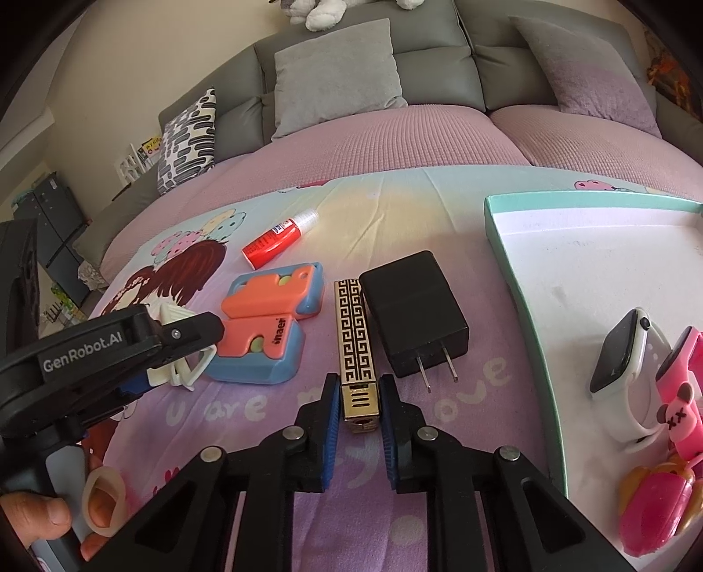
Give the depth of the surface at x=469, y=462 relative to the camera.
a) 0.063 m
b) 0.137 m
a)

Check whether the distance from the camera to the surface at x=160, y=472 is below 0.3 m.
a) Yes
b) No
a)

So how far is the surface at x=399, y=462 from the surface at x=242, y=436?
a) 0.061 m
b) 0.159 m
c) 0.098 m
c)

what is distance of the surface at x=385, y=432 to the camera
a) 0.044 m
b) 0.090 m
b)

Who's farther from the camera here, the surface at x=242, y=436 or the surface at x=399, y=462?
a) the surface at x=242, y=436
b) the surface at x=399, y=462
a)

Given the surface at x=231, y=390 and the surface at x=329, y=133, return the one closer to the camera.
a) the surface at x=231, y=390
b) the surface at x=329, y=133
a)

